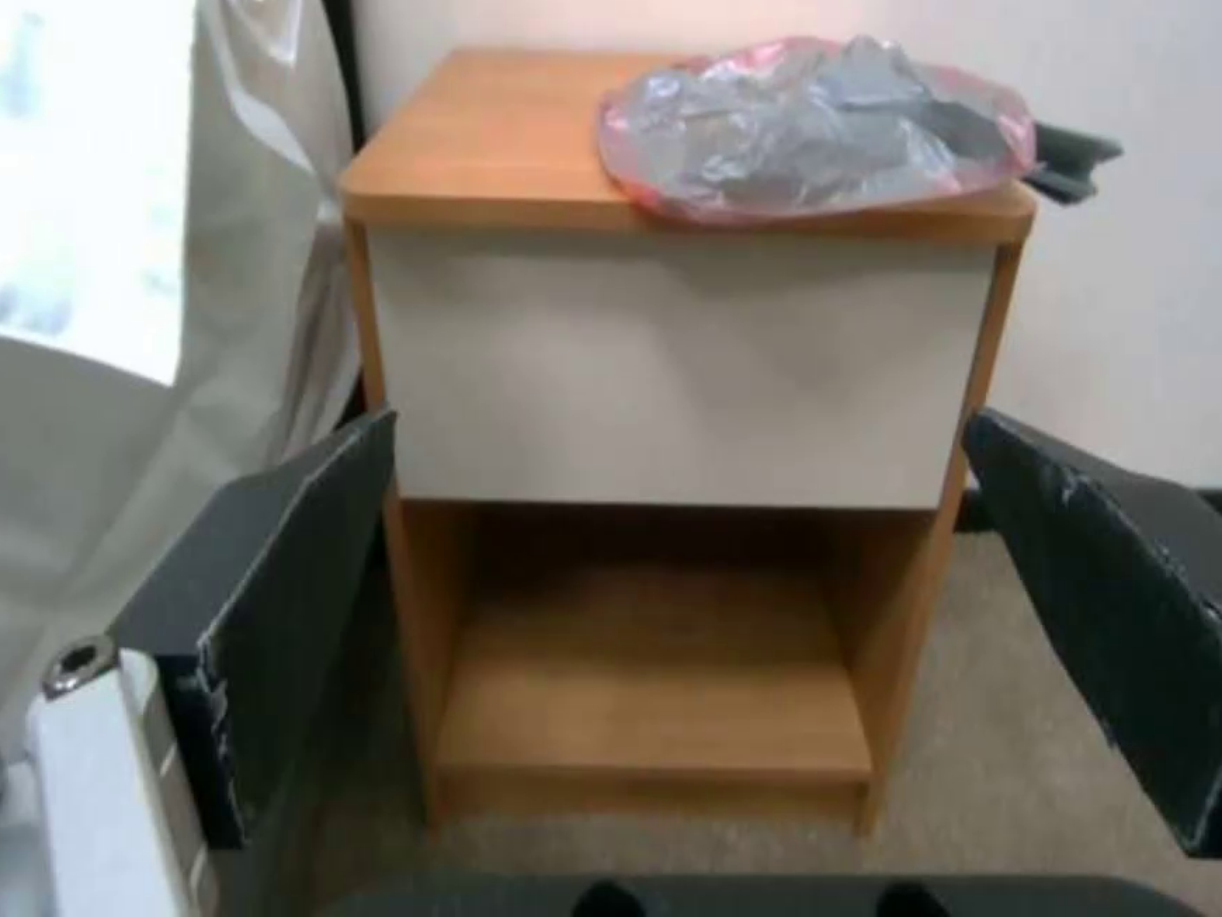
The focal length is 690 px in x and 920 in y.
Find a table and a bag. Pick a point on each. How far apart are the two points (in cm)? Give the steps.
Table: at (504, 132), depth ≈ 44.9 cm
Bag: at (812, 132), depth ≈ 35.7 cm
Gap across the image ≈ 17.8 cm
Depth gap = 44.9 − 35.7 = 9.2 cm
Total distance = √(gap across the image² + depth gap²) = √(17.8² + 9.2²) = 20.0 cm
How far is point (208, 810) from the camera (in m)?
0.077
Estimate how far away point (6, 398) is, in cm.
18.5
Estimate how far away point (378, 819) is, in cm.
60.3
